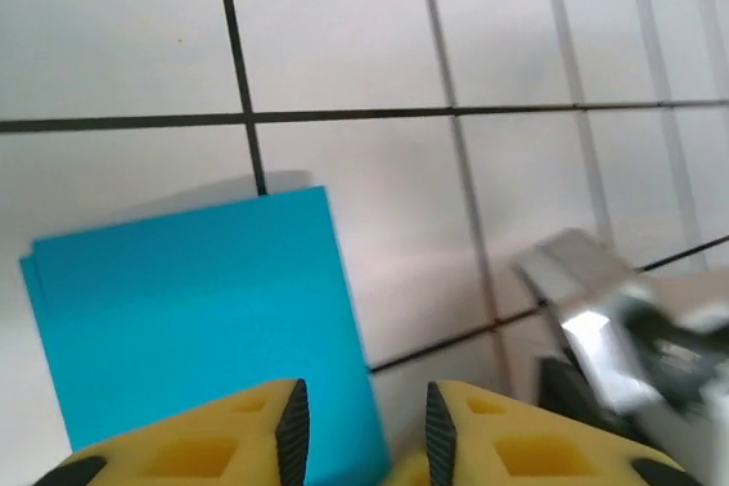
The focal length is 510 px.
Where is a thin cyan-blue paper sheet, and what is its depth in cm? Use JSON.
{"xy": [166, 314], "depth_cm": 15.8}
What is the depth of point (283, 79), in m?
0.190
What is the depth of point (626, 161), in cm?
30.8
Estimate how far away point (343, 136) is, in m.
0.201
